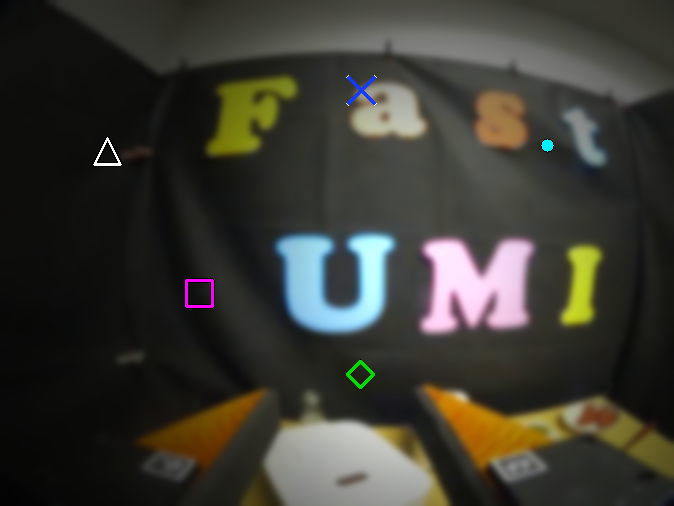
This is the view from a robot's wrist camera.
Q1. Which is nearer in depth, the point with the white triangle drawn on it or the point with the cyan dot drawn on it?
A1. Closer: the point with the white triangle drawn on it

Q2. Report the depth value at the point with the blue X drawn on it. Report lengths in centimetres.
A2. That's 85.6cm.

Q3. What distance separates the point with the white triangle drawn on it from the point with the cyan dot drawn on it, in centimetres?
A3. That's roughly 144.0cm.

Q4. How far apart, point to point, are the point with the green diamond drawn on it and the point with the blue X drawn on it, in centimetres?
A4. It's about 98.8cm.

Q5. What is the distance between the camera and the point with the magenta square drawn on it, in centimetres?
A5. Its depth is about 84.6cm.

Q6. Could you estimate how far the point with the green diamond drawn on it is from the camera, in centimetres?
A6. 82.8cm or so.

